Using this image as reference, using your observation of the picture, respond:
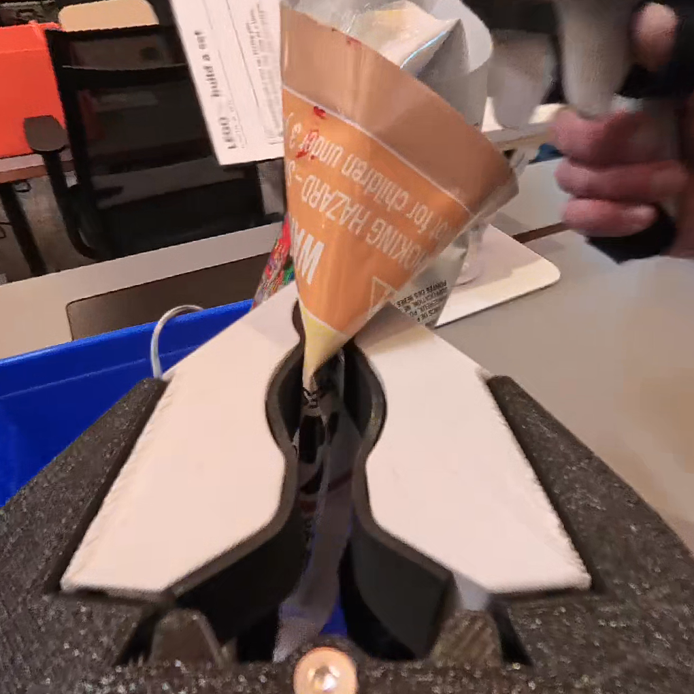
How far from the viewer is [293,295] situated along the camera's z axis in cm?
11.7

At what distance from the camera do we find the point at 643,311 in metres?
0.565

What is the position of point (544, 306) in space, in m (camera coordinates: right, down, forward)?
(0.203, -0.043, 0.568)

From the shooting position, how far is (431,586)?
6.8 cm

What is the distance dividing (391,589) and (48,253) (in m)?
2.710

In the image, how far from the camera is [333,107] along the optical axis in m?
0.092

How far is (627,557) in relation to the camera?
68 millimetres

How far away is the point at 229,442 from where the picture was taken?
0.271 ft

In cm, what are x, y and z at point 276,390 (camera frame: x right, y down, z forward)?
(-1.2, 0.7, 9.3)

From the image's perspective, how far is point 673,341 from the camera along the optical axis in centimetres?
52.9

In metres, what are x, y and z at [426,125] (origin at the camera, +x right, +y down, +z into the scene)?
(0.013, -0.037, 0.092)

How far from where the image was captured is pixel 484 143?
0.312 feet

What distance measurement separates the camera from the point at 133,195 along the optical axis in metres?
1.414
